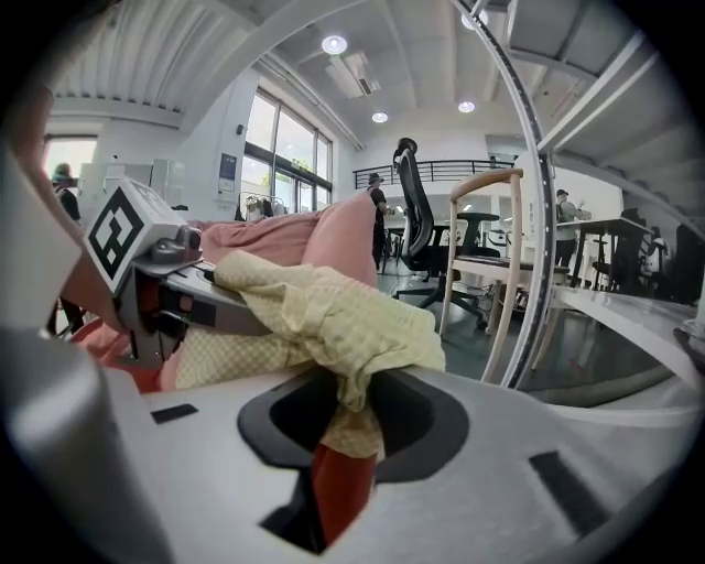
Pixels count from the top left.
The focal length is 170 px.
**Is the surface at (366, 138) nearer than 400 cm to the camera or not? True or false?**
False

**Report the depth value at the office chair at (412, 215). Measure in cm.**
Approximately 104 cm

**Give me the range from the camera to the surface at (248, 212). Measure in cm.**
Approximately 275 cm

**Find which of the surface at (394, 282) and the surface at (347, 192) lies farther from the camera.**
The surface at (347, 192)

